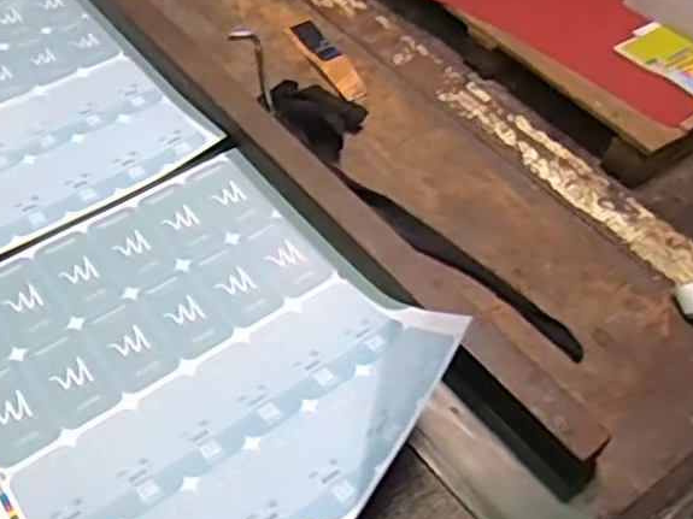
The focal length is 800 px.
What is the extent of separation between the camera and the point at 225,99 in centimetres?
81.1

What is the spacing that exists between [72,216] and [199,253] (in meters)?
0.137

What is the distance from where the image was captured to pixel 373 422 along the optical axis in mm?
605

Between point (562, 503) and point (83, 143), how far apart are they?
0.572 meters

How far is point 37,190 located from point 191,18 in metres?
0.320

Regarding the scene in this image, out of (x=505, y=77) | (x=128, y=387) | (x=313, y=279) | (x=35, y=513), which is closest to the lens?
(x=35, y=513)

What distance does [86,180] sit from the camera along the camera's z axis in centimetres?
78.5

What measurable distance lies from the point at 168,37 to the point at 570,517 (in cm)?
62.8

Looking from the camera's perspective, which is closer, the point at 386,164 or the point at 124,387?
the point at 124,387

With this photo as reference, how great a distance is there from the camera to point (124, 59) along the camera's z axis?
0.904 meters

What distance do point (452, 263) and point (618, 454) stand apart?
220 mm

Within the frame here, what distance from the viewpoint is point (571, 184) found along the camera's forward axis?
32.75 inches

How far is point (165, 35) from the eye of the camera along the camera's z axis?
87.3 cm

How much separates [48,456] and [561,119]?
1744 mm

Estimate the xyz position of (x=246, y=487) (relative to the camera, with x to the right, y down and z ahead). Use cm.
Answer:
(-7.4, 16.6, 57.6)

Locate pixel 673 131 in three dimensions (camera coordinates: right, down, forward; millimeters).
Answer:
(757, -298, 1925)

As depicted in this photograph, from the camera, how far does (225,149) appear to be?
2.688 feet

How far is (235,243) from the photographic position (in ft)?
2.457

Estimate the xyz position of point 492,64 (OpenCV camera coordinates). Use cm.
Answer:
(38.2, -51.8, 214.7)

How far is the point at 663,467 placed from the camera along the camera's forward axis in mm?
643

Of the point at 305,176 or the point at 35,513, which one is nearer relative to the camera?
the point at 35,513

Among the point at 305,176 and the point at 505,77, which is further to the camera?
the point at 505,77

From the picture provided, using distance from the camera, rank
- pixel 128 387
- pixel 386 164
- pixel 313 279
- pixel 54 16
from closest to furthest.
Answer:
pixel 128 387, pixel 313 279, pixel 386 164, pixel 54 16
